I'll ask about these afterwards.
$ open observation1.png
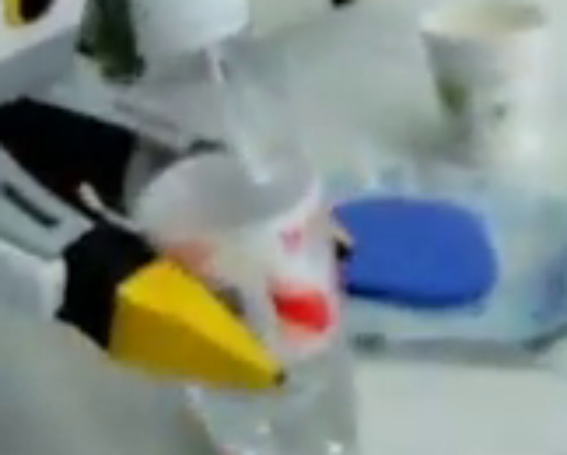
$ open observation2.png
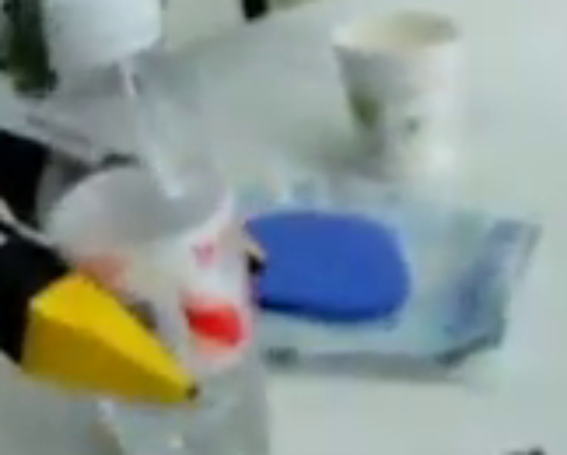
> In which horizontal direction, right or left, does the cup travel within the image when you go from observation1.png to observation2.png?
left
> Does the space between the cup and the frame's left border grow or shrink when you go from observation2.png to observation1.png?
grow
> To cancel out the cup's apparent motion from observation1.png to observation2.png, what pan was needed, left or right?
left
